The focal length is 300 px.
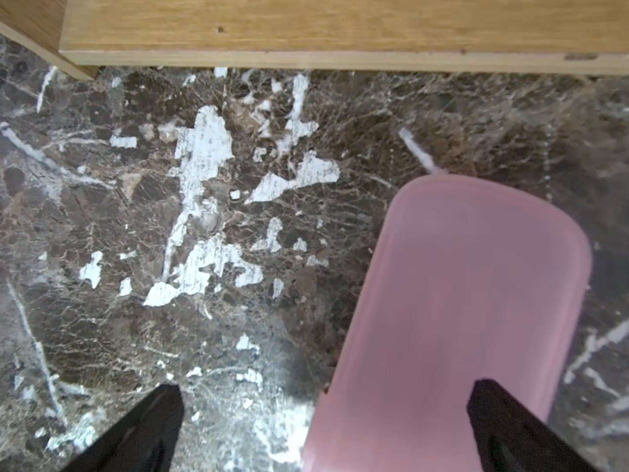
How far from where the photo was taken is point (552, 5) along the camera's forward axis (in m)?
0.110

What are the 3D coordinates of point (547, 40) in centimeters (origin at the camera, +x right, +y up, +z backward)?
(8.8, 6.9, -10.9)

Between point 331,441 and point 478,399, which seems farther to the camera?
point 331,441

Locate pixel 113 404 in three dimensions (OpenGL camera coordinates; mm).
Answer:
(-106, -83, -160)

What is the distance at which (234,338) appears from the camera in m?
0.149

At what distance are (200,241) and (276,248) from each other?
0.042 meters

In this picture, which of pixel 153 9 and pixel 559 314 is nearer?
pixel 559 314

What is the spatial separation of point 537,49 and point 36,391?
288 mm

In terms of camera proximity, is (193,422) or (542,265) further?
(193,422)

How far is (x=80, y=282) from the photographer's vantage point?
170 mm

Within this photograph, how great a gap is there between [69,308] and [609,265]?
26.2 cm

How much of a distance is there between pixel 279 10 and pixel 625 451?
8.61 inches

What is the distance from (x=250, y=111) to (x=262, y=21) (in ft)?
0.124

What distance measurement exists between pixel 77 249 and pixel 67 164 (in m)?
0.048

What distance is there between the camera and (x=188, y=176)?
16.1 centimetres

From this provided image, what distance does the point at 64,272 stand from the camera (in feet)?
0.565

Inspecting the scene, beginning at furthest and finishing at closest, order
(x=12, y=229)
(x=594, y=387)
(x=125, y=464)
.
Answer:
(x=12, y=229) > (x=594, y=387) > (x=125, y=464)

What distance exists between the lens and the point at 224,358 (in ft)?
0.489

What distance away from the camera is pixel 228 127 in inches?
6.20

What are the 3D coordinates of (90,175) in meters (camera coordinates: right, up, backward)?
(-0.129, 0.033, -0.174)

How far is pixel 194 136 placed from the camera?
0.530 feet

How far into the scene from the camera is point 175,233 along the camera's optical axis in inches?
6.28

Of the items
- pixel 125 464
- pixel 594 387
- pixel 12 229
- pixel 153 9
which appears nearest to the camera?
pixel 125 464
